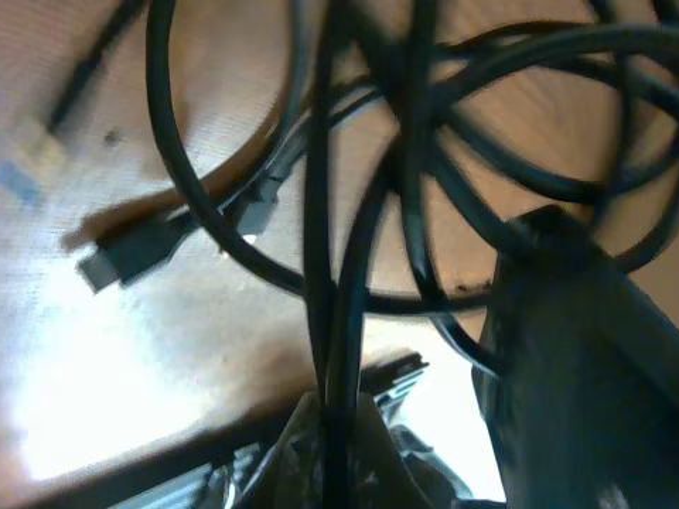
Estimate the distance from the camera to the surface at x=276, y=173.
A: 109mm
B: 222mm

B

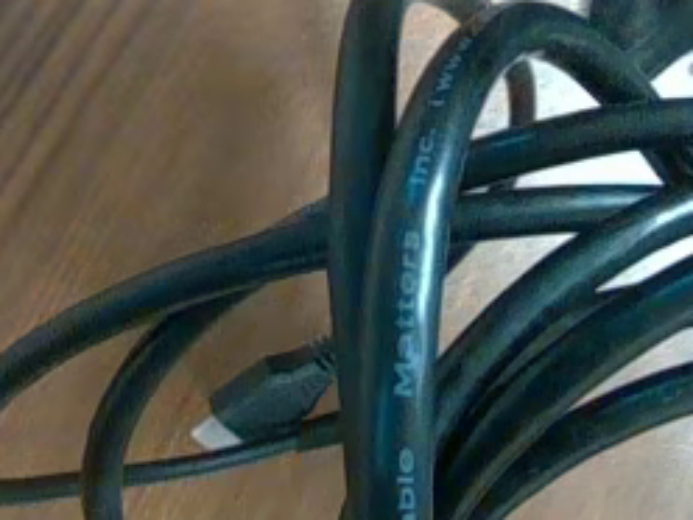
Estimate the distance from the camera to the surface at x=93, y=236.
A: 152mm
B: 281mm

B

